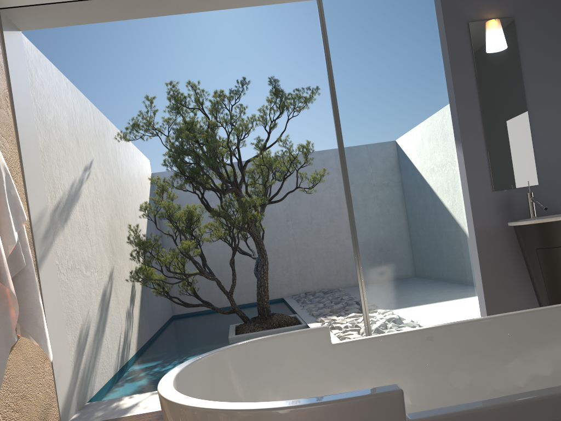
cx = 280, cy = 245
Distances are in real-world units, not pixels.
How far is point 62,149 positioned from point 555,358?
13.4 feet

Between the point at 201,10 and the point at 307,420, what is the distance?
368 centimetres

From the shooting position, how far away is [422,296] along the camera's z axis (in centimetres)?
368

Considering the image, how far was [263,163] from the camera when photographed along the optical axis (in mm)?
5415

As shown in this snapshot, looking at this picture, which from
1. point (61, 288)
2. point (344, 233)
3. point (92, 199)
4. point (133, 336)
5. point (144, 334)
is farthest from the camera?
point (344, 233)

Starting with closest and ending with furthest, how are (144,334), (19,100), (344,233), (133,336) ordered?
1. (19,100)
2. (133,336)
3. (144,334)
4. (344,233)

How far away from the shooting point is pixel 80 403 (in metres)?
3.86

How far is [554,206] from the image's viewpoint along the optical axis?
144 inches

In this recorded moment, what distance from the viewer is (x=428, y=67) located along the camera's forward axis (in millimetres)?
3701

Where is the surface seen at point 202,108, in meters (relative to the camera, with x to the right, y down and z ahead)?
(-0.90, -1.59, 5.60)

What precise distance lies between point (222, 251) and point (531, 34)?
22.0 ft

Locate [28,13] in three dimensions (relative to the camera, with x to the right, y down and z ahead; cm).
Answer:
(-184, -169, 354)

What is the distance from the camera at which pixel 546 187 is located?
3654mm

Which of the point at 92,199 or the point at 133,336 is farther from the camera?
the point at 133,336

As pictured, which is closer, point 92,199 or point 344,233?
point 92,199

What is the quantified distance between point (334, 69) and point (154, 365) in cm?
358

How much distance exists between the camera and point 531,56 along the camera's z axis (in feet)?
12.0

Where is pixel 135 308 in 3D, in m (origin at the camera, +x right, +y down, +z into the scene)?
(-1.87, 0.82, 6.27)

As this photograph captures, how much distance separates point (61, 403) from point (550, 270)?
3472mm

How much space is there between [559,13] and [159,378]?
4.59 metres

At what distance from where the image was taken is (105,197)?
559cm

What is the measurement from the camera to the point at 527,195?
11.5ft

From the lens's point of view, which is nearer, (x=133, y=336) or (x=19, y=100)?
(x=19, y=100)
